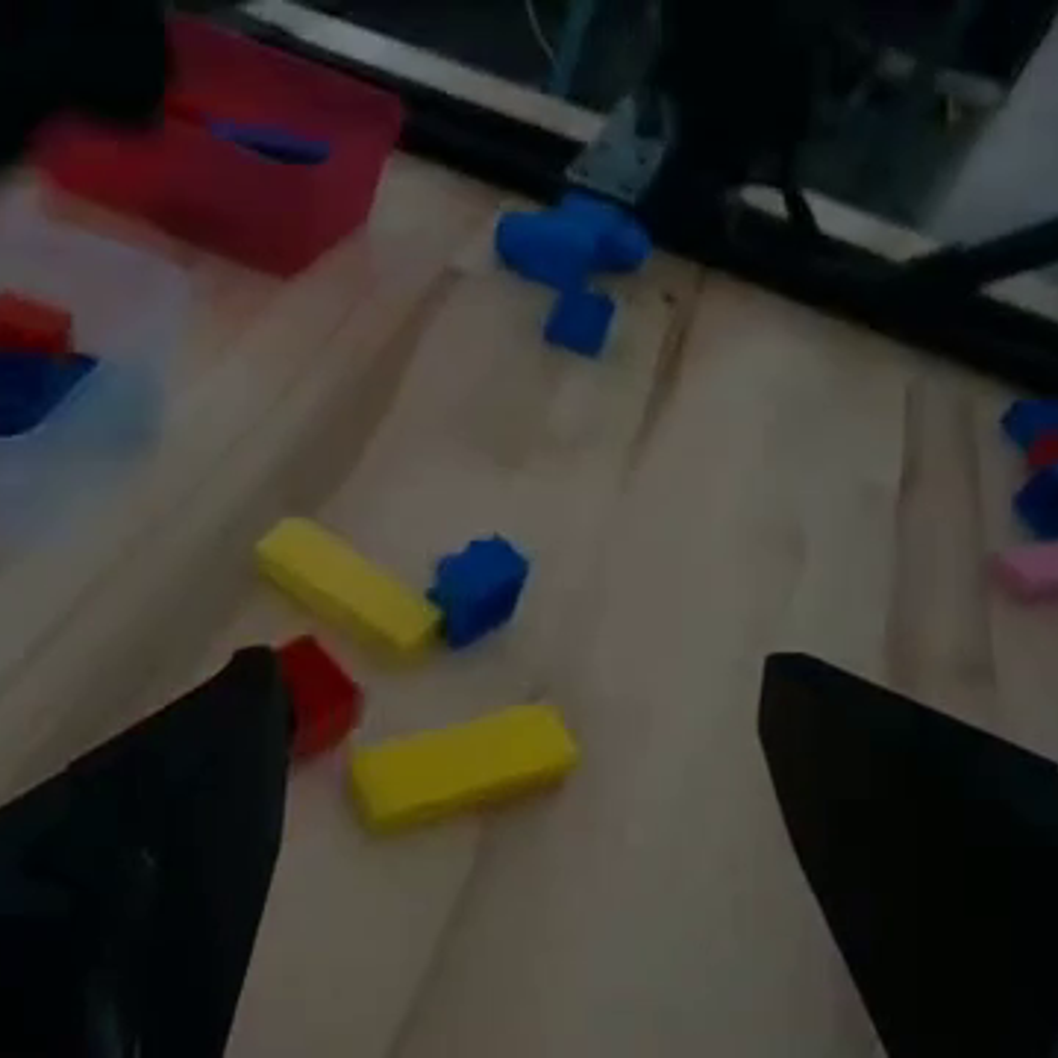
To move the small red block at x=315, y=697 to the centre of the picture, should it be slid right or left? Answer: Right.
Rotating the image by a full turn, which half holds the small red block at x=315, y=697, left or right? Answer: Left.
